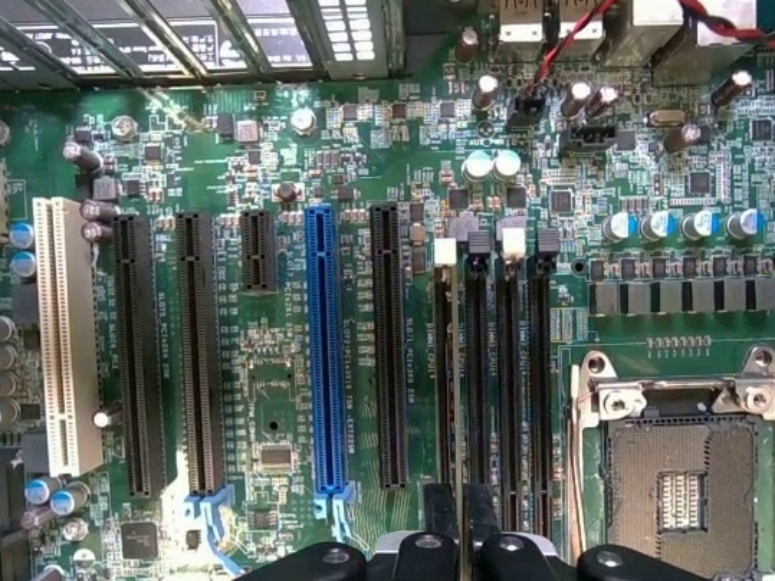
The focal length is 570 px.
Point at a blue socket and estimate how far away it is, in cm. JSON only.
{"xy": [328, 351], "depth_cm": 18.0}
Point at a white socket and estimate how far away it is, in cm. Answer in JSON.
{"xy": [66, 337], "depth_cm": 17.0}
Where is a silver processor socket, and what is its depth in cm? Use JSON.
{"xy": [679, 486], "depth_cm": 18.7}
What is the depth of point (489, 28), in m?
0.178
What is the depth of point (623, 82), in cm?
18.2
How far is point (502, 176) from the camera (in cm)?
17.8
